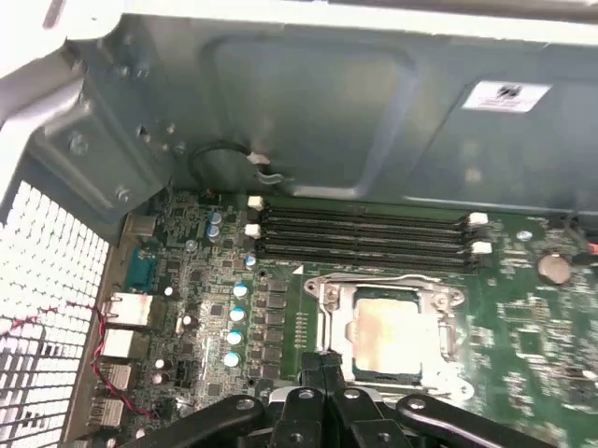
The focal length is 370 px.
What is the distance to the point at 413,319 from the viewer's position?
0.225 meters

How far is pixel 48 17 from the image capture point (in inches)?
4.70

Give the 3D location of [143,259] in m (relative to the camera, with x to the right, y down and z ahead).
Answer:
(-0.098, 0.020, 0.236)

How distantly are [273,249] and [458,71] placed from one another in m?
0.147

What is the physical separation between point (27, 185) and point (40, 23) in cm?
5.9

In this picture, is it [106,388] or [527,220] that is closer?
[106,388]

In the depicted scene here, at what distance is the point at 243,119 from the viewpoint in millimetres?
192

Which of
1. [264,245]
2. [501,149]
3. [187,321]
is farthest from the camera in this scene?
[264,245]

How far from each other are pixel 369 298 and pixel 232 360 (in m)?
0.091

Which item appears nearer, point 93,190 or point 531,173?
point 93,190

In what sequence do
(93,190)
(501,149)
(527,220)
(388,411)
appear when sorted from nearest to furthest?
(388,411)
(93,190)
(501,149)
(527,220)

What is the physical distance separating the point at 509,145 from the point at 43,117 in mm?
208

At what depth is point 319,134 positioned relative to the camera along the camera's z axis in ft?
0.660

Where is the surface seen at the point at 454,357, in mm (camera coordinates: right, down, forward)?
(95, 78, 221)

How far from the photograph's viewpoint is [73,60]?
0.125 m

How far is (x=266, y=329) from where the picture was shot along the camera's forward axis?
22.5 cm

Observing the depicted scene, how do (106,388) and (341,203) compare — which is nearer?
(106,388)

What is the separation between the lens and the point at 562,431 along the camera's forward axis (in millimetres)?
212

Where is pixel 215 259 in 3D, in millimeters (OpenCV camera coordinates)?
(-54, 20, 244)

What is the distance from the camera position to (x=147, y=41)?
0.138 meters

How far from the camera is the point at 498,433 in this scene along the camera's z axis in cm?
9.1

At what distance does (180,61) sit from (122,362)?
162mm

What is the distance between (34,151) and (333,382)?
136 millimetres
